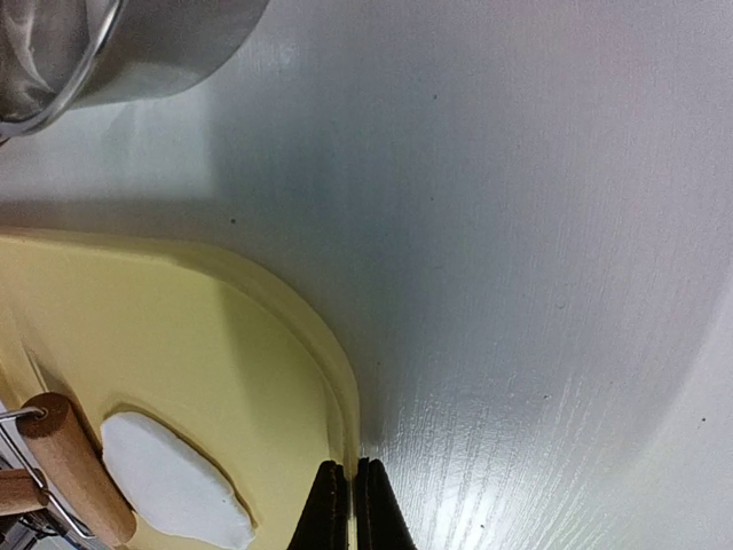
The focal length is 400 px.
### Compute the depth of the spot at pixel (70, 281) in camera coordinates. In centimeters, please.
approximately 10.1 cm

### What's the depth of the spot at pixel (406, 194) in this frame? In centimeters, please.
approximately 6.8 cm

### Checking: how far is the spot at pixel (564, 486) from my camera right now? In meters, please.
approximately 0.088 m

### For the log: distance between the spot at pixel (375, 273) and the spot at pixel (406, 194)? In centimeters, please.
approximately 1.7 cm

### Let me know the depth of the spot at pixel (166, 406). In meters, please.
approximately 0.112 m

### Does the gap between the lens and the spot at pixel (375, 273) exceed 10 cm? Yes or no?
no

